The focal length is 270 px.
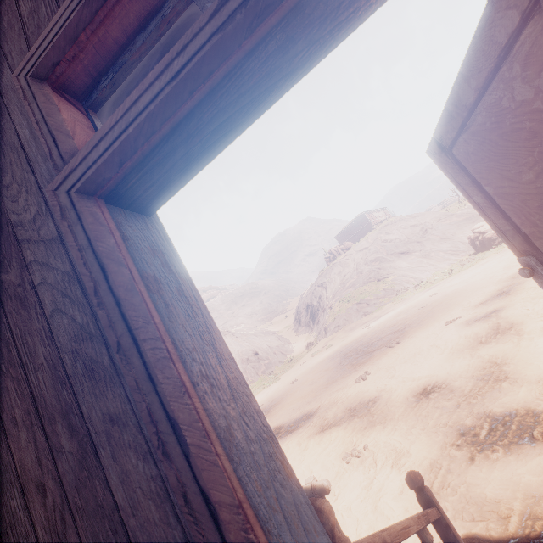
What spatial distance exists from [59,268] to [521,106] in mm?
1887

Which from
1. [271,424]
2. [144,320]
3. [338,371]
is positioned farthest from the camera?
[338,371]

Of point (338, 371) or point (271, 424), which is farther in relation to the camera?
point (338, 371)

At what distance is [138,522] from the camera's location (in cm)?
76

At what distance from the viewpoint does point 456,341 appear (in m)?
7.27

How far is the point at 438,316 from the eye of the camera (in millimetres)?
11055

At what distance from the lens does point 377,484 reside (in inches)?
158

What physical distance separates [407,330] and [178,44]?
43.0 ft

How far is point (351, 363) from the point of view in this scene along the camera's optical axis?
479 inches

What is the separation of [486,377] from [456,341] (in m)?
2.46

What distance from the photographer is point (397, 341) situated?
10.8 m

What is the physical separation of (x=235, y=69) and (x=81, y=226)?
0.59 m

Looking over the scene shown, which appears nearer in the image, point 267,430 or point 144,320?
point 144,320

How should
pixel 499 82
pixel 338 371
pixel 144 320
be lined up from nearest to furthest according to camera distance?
1. pixel 144 320
2. pixel 499 82
3. pixel 338 371

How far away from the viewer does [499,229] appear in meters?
1.86

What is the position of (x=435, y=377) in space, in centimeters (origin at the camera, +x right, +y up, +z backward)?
(372, -241, -615)

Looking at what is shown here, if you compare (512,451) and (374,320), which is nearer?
(512,451)

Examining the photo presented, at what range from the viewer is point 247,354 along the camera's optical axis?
29.4 m

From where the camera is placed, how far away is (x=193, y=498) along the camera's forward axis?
1.97ft

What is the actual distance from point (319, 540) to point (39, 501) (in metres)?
0.92

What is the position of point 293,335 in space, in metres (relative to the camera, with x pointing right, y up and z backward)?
(3.27, -9.30, -39.44)

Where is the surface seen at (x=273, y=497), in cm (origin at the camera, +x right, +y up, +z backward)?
(1, -59, -70)

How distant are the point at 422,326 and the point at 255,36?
40.8 ft
